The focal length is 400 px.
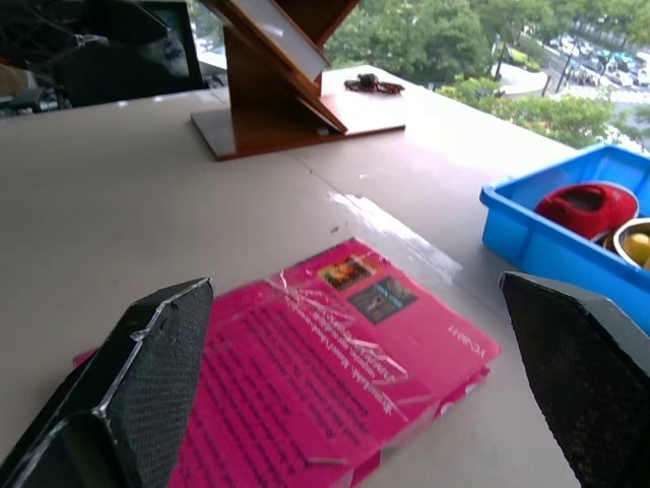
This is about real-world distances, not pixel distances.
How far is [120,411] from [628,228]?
35.5 centimetres

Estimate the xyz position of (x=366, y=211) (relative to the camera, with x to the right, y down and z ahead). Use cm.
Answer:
(4.8, -3.3, 41.4)

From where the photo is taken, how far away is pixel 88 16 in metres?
0.28

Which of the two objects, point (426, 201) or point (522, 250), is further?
point (426, 201)

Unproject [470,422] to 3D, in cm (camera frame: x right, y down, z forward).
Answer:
(8.8, 10.4, 23.3)

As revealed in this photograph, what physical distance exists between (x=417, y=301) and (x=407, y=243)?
96mm

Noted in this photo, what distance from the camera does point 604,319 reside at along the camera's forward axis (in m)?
0.07

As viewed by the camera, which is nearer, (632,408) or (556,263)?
(632,408)

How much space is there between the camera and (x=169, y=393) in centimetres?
7.4

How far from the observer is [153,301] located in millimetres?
77

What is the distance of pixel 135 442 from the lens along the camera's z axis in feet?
0.20

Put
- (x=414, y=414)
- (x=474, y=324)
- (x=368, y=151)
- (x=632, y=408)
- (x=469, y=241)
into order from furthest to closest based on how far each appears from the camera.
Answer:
(x=368, y=151) > (x=469, y=241) > (x=474, y=324) > (x=414, y=414) > (x=632, y=408)

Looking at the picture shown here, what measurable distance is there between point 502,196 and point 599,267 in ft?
0.33

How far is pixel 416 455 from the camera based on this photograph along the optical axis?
0.22 meters

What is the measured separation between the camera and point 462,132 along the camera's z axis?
2.023ft

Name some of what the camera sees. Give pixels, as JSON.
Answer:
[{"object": "bookshelf", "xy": [274, 90]}]

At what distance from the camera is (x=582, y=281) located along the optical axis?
11.75 inches

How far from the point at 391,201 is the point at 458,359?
22.2 cm
